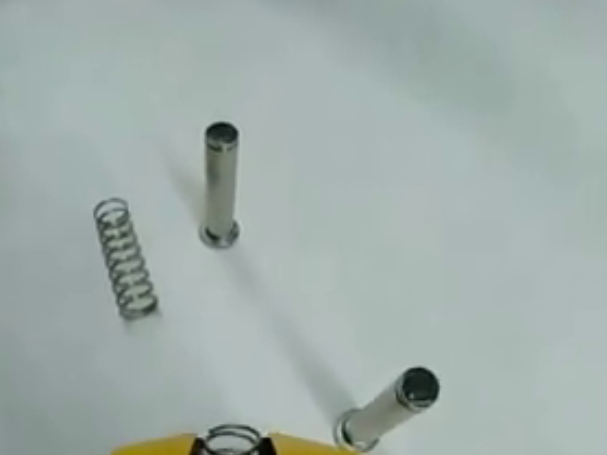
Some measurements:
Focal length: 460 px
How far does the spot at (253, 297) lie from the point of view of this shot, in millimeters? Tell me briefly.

The distance from the camera to the spot at (253, 297) is 181 mm.

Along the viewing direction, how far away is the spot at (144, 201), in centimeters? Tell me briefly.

The distance from the camera to the spot at (144, 201) is 20.0 cm.

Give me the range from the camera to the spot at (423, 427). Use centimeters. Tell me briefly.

The camera sees the spot at (423, 427) at a depth of 16.0 cm.

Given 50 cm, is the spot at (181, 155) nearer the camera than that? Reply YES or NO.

YES

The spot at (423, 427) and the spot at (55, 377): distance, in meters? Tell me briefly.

The spot at (423, 427) and the spot at (55, 377) sit about 0.139 m from each other.

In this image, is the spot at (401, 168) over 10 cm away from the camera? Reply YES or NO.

YES

